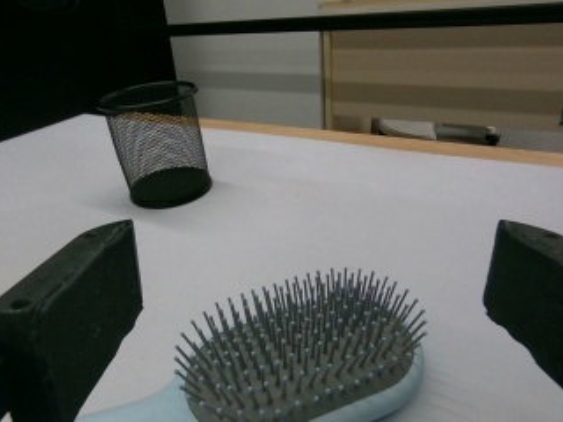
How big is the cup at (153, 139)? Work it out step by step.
Physical span ~ 12.2 cm
Endpoints: (144, 85), (165, 207)
Span in the image = sqrt((165 - 144)**2 + (207 - 85)**2) = 124 px
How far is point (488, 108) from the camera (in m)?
1.29
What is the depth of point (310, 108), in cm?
157.9
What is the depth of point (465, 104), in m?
1.32
